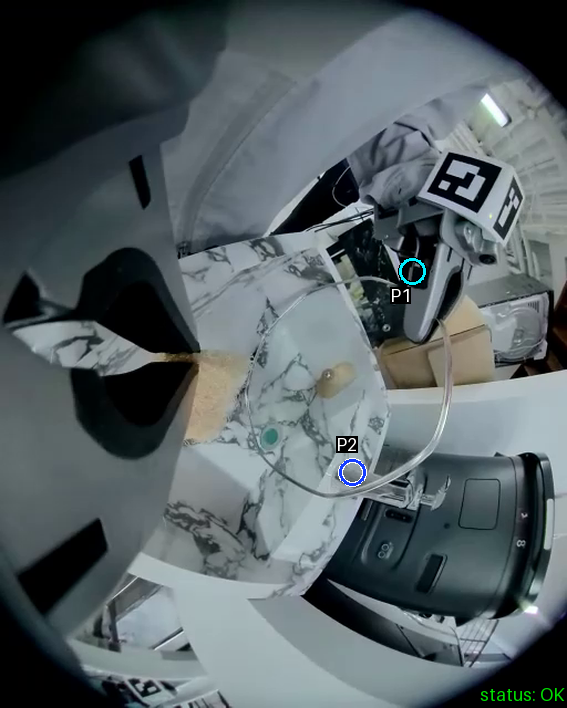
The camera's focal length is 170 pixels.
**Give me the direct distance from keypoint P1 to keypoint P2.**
31 cm

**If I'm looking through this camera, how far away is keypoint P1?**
13 cm

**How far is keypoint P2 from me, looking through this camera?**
25 cm

